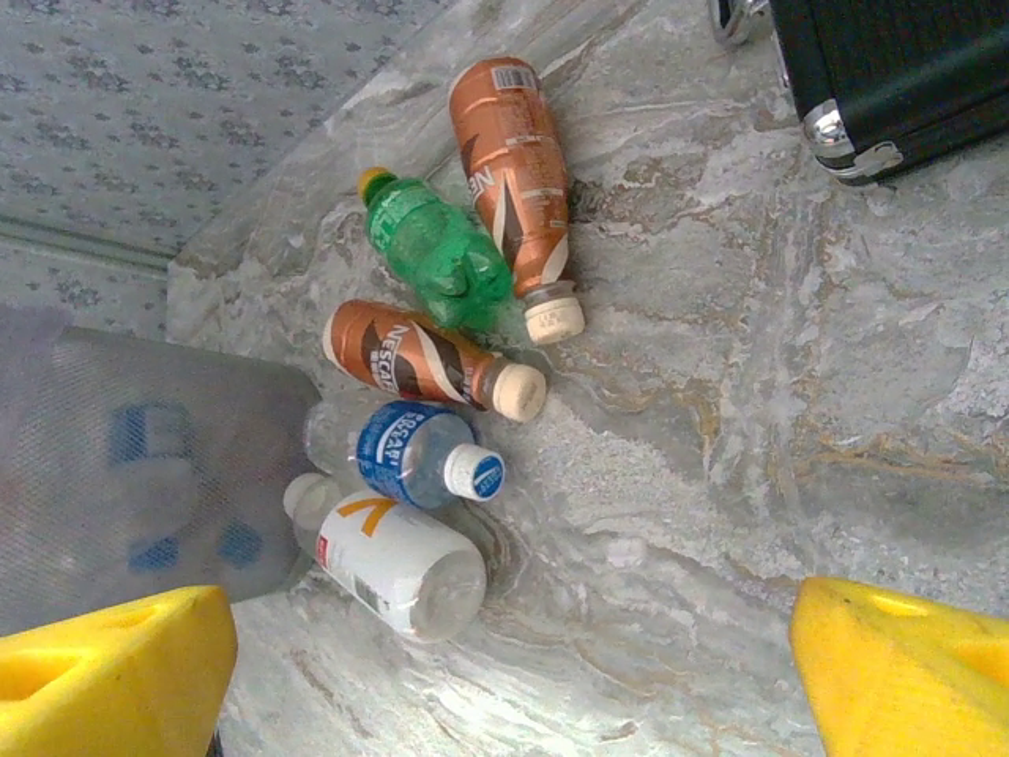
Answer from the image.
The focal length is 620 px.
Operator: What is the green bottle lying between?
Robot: Two brown Nescafé bottles
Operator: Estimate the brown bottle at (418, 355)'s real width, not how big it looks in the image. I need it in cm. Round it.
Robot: about 5 centimeters
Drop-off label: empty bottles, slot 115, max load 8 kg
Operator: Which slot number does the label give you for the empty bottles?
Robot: Slot 115
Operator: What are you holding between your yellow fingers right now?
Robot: Nothing
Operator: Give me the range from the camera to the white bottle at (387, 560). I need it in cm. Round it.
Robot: about 36 centimeters
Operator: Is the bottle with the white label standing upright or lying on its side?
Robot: Lying on its side
